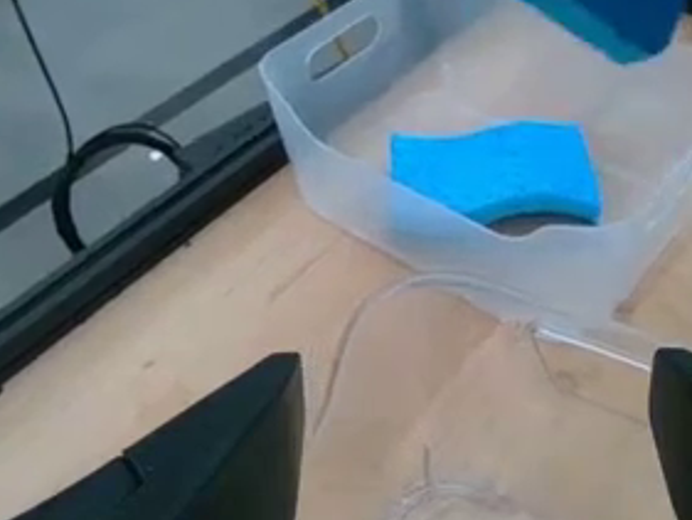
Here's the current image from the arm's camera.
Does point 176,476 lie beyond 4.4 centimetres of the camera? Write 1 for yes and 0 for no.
1
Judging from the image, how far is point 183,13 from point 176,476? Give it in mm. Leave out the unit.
2318
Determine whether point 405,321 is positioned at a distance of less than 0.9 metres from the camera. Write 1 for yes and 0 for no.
1
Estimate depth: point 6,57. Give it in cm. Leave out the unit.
214.7
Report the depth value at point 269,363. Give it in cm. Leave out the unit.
10.3
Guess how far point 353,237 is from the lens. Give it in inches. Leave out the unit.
16.1
